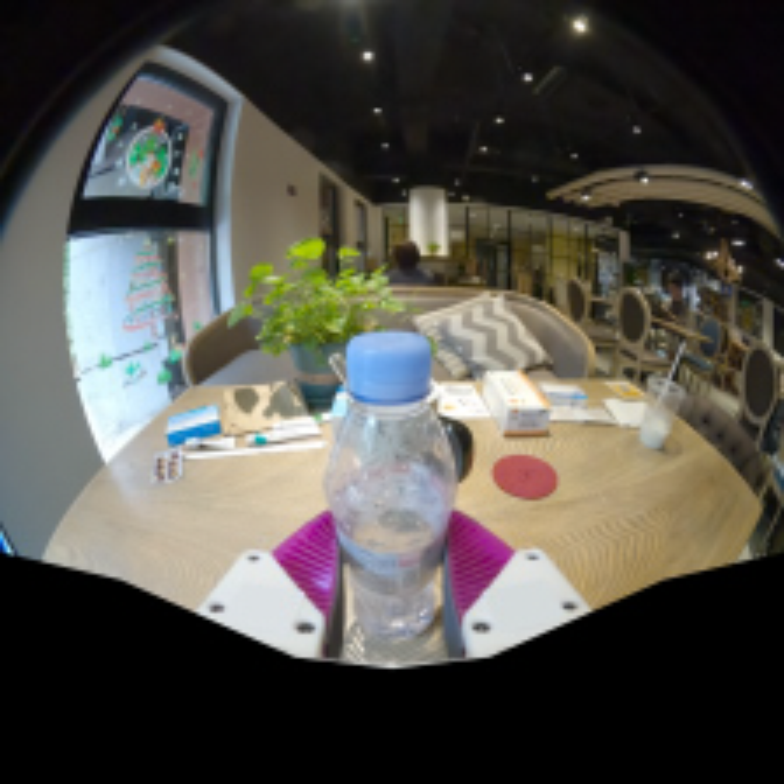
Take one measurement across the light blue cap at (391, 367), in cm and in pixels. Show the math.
Real span ≈ 2.4 cm
Edges: (348, 367), (428, 367)
Span in pixels = 428 − 348 = 80 px
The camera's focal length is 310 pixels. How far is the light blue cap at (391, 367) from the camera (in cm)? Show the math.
Depth = focal length × real span / span in pixels = 310 × 2.4 / 80 = 9.3 cm
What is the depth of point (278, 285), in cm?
45.3
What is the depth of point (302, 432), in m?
0.453
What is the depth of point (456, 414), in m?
0.514
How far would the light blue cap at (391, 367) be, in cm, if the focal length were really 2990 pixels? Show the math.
Depth = focal length × real span / span in pixels = 2990 × 2.4 / 80 = 89.7 cm
